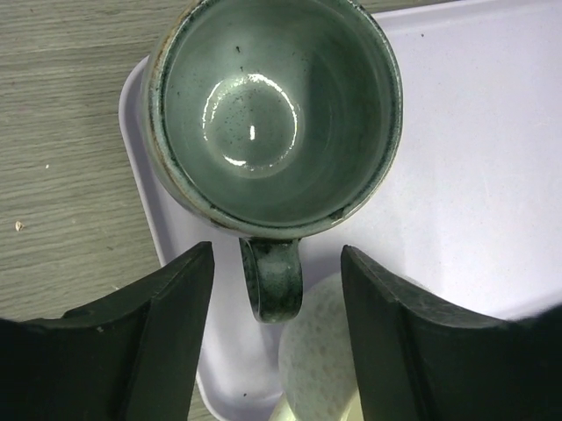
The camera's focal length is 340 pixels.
Camera-to-spot at 436,239 range?
Answer:
Roughly 22.5 cm from the viewpoint.
Camera distance of the spot at 395,369?
Answer:
7.8 cm.
Distance to the spot at 543,280 exceeds distance to the spot at 142,49 by how much?
Answer:
7.9 cm farther.
What distance is the spot at 205,238 from the camera at?
Answer:
It's 19.2 cm away.
Compared with the spot at 126,89, is the spot at 403,339 farther from the camera? Yes or no?
Answer:
No
How far from the spot at 142,49 is the spot at 436,239?
Answer:
About 20.6 cm.
